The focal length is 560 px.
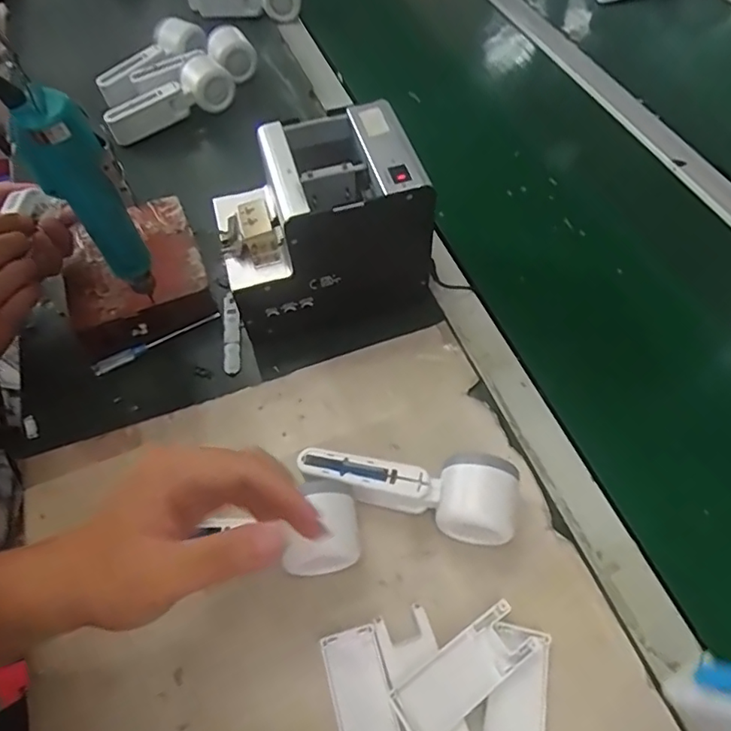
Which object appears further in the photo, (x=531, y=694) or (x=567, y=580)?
(x=567, y=580)

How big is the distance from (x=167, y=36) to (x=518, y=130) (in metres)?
0.81

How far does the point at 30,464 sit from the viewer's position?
18.51 inches

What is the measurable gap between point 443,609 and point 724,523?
43.1 cm

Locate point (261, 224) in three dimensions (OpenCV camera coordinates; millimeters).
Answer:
(-92, -125, 493)

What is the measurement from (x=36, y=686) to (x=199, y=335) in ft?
1.01

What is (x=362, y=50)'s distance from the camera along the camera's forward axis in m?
1.14

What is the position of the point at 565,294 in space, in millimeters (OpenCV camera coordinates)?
(229, -82, 639)

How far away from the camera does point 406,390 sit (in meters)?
0.50

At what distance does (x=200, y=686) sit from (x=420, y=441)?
9.54 inches

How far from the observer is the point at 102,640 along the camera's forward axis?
394mm

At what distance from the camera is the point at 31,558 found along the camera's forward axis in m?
0.29

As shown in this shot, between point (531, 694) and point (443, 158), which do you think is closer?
point (531, 694)

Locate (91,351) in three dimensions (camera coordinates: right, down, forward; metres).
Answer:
(-0.260, -0.013, 0.528)

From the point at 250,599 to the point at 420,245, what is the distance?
12.66 inches

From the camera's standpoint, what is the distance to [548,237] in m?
0.64

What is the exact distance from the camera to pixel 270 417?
0.50 m

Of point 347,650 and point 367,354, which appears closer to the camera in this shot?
point 347,650

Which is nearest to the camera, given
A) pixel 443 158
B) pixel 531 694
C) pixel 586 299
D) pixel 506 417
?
pixel 531 694

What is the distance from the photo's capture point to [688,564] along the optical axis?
2.161 ft

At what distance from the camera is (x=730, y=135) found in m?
0.90

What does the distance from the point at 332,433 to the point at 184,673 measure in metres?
0.21

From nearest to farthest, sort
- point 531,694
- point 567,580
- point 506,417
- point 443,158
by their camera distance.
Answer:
1. point 531,694
2. point 567,580
3. point 506,417
4. point 443,158
